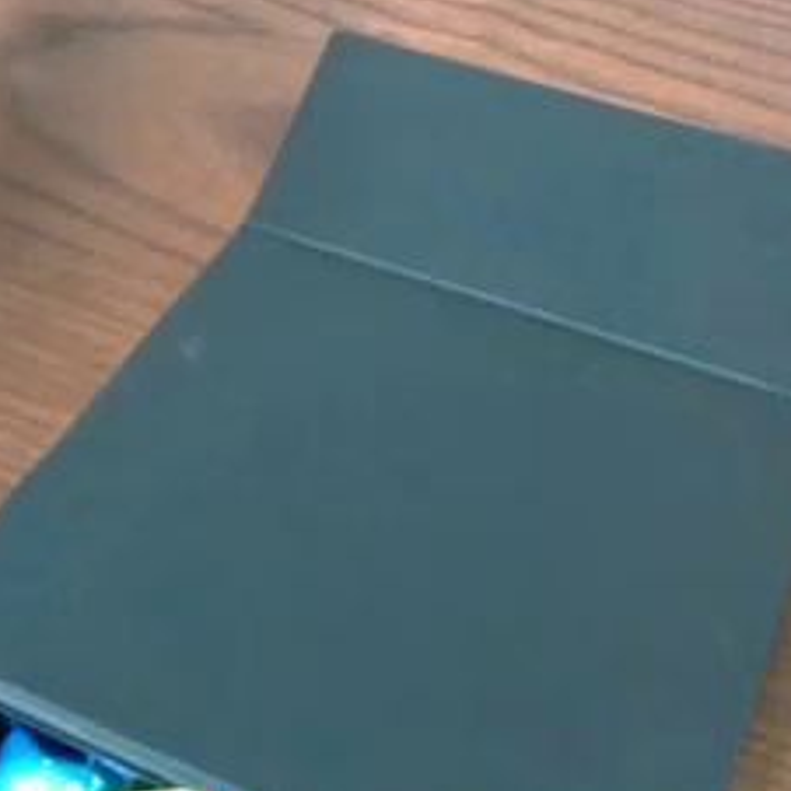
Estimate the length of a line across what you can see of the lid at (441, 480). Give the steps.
Physical size ≈ 20.0 cm
Endpoints: (119, 373), (789, 597)
Apparent size = sqrt((789 - 119)^2 + (597 - 373)^2) = 706 px
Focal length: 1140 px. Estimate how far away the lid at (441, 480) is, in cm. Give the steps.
Depth = focal length * physical size / apparent size = 1140 * 20.0 / 706 = 32.3 cm
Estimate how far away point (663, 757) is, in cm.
26.6
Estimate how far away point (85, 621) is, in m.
0.284
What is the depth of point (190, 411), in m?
0.327
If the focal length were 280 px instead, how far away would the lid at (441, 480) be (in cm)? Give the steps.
Depth = focal length * physical size / apparent size = 280 * 20.0 / 706 = 7.9 cm
